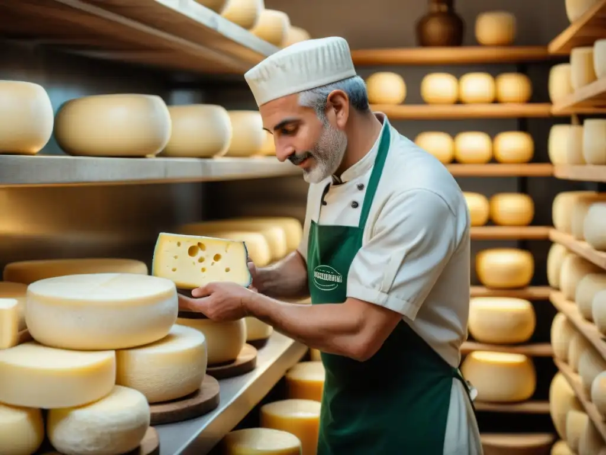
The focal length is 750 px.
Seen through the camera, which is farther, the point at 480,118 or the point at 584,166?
the point at 480,118

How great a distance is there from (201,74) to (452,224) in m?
1.75

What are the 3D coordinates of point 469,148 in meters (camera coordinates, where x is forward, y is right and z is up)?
(4.10, 0.91, 0.43)

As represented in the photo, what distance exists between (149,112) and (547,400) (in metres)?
3.25

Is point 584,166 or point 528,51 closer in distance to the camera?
point 584,166

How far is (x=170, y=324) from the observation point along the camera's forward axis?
1.67 meters

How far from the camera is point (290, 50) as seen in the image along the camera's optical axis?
6.04 feet

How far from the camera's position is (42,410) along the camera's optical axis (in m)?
1.42

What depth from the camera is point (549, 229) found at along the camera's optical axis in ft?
13.1

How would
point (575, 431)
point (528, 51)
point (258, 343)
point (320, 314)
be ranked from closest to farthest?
1. point (320, 314)
2. point (258, 343)
3. point (575, 431)
4. point (528, 51)

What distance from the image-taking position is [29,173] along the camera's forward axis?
131cm

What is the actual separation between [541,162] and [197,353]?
3247 mm

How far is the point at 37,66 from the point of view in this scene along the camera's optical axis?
6.96 ft

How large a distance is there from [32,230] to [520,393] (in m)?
2.74

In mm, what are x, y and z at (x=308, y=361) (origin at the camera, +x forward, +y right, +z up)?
(3273, 22, -579)

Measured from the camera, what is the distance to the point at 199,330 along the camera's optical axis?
2072 mm

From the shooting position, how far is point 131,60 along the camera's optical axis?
2.62 m

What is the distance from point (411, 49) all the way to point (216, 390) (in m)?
2.71

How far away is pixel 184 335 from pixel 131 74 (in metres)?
1.36

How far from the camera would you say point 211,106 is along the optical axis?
7.60ft

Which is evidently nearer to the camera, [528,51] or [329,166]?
[329,166]

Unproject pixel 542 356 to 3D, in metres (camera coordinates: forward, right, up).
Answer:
(4.41, 1.40, -0.75)

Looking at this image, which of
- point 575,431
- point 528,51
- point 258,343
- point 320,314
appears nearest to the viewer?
point 320,314
